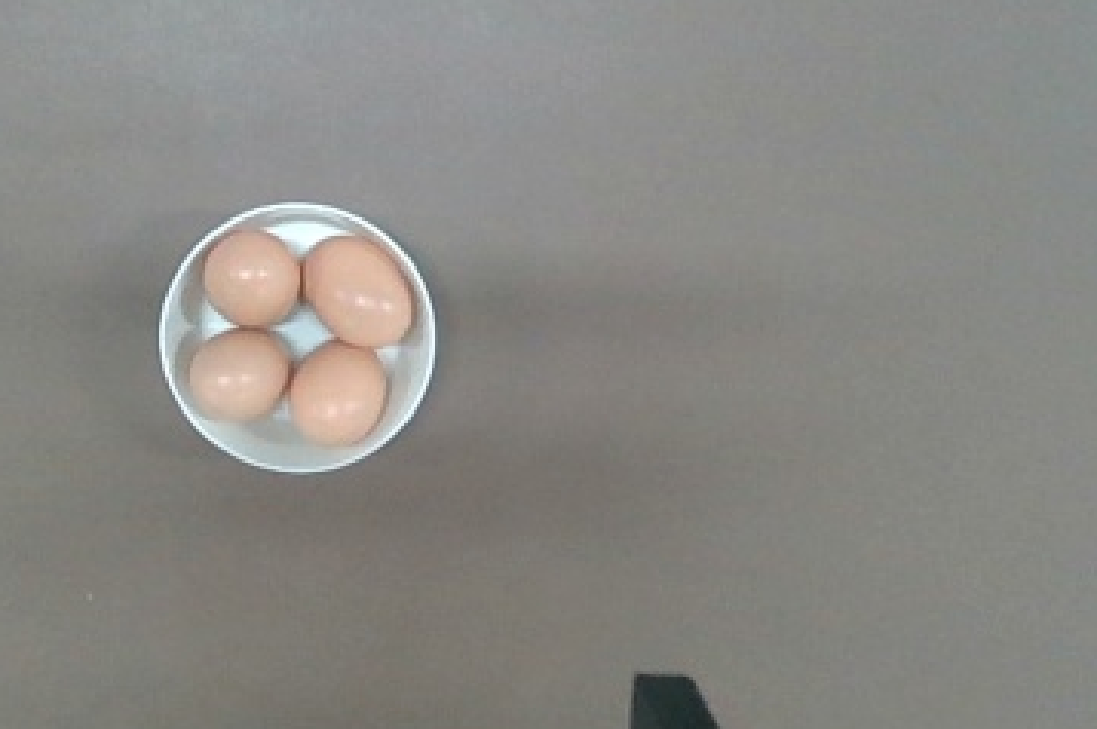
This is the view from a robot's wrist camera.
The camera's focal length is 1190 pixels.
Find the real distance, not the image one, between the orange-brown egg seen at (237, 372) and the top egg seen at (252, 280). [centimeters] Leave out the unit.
4.2
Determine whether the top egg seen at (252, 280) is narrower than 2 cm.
No
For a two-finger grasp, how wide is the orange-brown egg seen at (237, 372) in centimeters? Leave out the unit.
4.3
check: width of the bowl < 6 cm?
No
